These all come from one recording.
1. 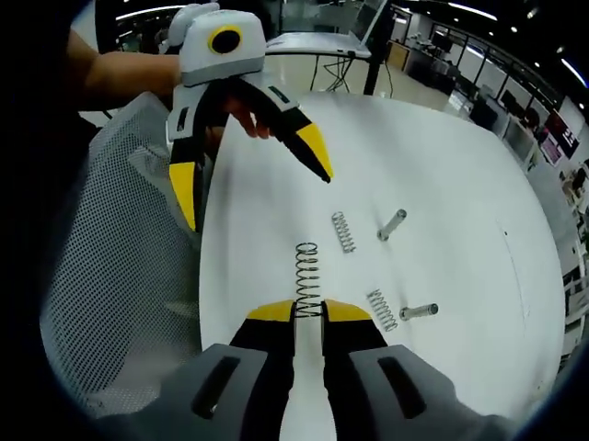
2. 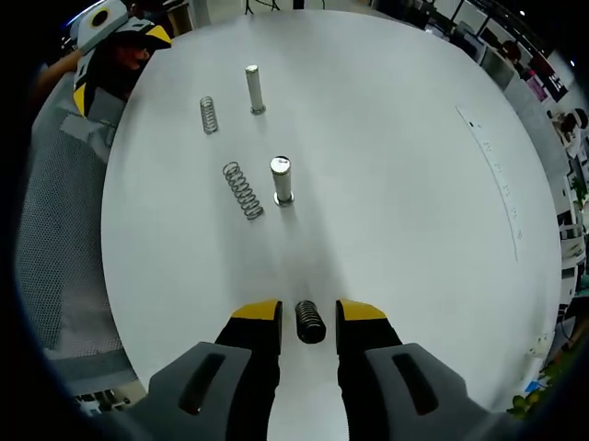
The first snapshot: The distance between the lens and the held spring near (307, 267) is twenty-two centimetres.
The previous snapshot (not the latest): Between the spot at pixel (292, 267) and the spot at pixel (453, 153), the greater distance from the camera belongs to the spot at pixel (453, 153).
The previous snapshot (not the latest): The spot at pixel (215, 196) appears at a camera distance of twenty-seven centimetres.
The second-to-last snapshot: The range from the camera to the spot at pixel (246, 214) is twenty-five centimetres.
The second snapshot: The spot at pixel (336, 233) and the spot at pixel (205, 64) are thirty-two centimetres apart.
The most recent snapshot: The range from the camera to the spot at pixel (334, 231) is sixteen centimetres.
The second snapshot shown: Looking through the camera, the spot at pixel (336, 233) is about sixteen centimetres away.
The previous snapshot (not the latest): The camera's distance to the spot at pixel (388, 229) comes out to twenty-two centimetres.
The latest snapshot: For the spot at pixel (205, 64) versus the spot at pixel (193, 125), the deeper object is the spot at pixel (205, 64).
